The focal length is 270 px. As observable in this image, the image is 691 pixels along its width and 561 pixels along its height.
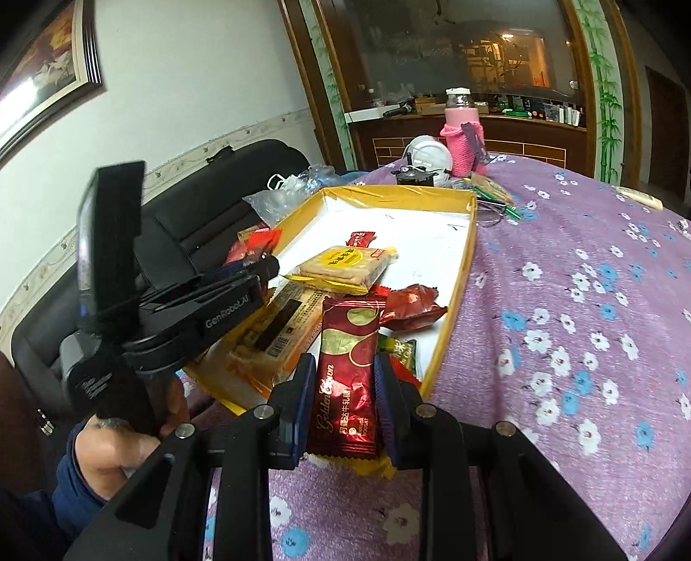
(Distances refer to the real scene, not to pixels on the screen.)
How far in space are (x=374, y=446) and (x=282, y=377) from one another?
116mm

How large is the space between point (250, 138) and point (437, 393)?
1.632 metres

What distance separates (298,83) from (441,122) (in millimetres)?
1106

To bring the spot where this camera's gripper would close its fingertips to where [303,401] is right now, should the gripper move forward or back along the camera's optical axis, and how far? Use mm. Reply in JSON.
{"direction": "back", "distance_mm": 40}

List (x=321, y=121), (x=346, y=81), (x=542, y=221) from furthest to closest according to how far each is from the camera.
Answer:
(x=321, y=121) > (x=346, y=81) > (x=542, y=221)

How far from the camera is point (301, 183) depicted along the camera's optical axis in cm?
109.9

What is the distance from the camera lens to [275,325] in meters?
0.227

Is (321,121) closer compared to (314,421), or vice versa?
(314,421)

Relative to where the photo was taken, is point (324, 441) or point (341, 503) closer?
point (324, 441)

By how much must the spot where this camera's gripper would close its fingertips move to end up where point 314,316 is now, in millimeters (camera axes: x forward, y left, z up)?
(96, 27, 15)

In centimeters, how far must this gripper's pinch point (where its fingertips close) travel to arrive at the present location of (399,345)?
5.2

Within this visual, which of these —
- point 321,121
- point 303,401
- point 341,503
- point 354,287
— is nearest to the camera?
point 303,401

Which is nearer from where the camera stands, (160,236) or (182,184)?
(160,236)

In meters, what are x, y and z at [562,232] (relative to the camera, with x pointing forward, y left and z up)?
(0.263, -0.293, 0.078)

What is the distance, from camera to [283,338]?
213 mm

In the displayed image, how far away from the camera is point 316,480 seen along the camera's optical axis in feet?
0.455

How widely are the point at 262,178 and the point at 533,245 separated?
1.237 m

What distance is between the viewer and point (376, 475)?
5.26 inches

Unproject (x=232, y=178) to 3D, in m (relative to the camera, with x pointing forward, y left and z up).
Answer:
(1.103, 0.534, 0.535)

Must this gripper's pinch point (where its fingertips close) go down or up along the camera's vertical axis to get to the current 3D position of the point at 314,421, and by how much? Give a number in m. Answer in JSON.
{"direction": "down", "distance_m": 0.021}

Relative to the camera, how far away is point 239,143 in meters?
1.271

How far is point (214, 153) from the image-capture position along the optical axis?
117.8cm

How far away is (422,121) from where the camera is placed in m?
1.016

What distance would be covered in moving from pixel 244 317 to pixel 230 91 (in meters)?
1.627

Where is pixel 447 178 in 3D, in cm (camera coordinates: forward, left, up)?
(35.3, -15.5, 16.9)

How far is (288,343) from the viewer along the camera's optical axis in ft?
0.682

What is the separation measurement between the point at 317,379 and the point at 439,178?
0.354 m
